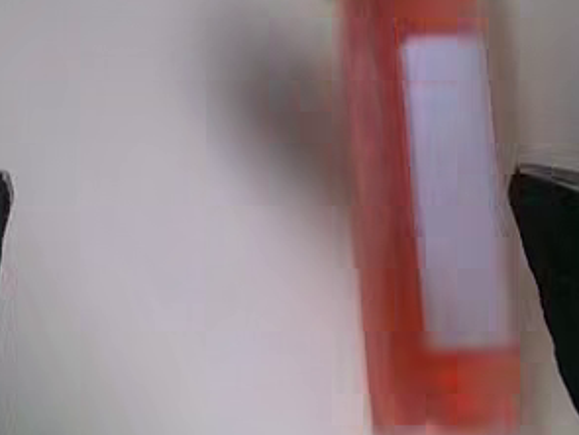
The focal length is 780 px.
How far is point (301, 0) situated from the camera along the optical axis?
190 mm

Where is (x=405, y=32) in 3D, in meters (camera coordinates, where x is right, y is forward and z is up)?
(0.023, 0.160, 0.038)

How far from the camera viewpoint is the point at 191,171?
18.7cm

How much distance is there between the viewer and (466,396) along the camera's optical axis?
6.11 inches

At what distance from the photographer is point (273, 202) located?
184 mm

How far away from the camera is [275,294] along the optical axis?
181 mm

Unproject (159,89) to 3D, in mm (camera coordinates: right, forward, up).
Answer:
(-32, 191, 32)

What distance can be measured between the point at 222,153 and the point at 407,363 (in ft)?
0.215

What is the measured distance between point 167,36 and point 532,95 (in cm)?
8.8

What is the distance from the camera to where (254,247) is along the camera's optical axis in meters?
0.183

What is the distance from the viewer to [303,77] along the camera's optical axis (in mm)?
187

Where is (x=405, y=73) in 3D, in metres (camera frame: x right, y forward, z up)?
(0.023, 0.160, 0.029)

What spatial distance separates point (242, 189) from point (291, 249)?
0.73 inches

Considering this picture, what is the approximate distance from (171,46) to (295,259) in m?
0.062

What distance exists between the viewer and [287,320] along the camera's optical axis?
0.180 metres

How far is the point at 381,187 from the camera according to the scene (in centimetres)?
16.3

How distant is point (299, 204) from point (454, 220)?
1.58 inches
